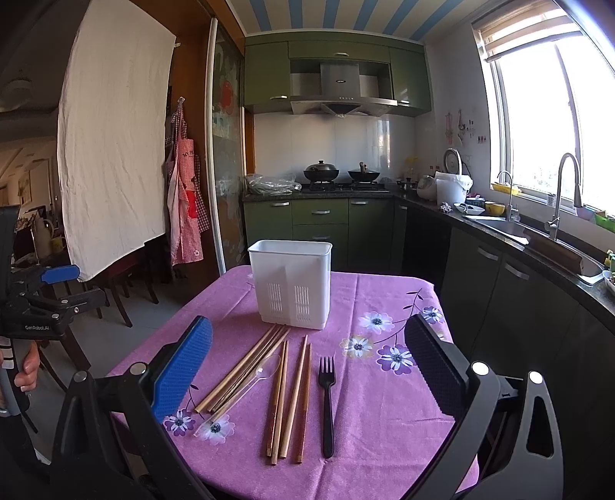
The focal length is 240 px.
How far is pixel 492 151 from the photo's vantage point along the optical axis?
1.16m

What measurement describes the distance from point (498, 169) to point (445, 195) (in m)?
0.57

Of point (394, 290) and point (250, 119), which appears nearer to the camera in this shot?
point (394, 290)

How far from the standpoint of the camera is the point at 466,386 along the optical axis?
56 mm

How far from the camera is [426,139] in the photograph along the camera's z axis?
1.97 metres

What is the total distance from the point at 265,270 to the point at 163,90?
1.49 meters

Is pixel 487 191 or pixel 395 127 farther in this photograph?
pixel 395 127

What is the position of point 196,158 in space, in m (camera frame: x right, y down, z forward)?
(-0.674, -0.590, 1.275)

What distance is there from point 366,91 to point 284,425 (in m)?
2.71

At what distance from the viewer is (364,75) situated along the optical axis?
1940mm

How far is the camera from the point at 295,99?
1.67 metres

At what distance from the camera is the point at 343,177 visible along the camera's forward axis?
2.30 meters

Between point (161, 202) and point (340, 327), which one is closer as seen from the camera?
point (340, 327)

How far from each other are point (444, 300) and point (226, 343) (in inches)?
46.34

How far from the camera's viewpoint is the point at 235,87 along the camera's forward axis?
1.60 meters

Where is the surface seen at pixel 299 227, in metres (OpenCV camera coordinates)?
(-0.049, -0.219, 1.997)

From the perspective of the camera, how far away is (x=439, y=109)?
64.91 inches
